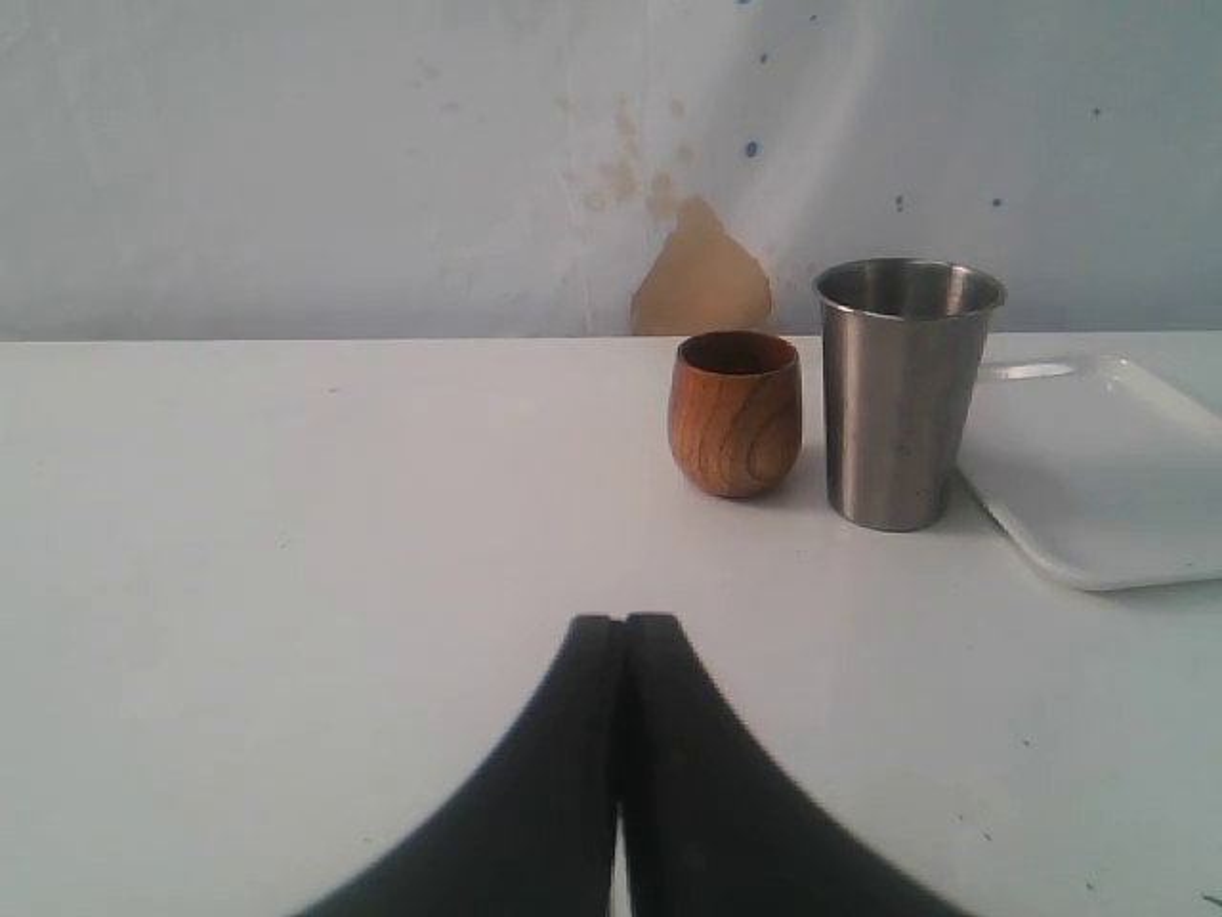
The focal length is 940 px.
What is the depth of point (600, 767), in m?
0.083
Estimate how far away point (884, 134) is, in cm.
68.5
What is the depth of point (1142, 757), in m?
0.340
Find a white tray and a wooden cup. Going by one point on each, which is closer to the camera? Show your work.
White tray: at (1093, 459), depth ≈ 52.8 cm
Wooden cup: at (736, 386), depth ≈ 46.9 cm
Compare the depths: 46.9 < 52.8
Closer to the camera: wooden cup
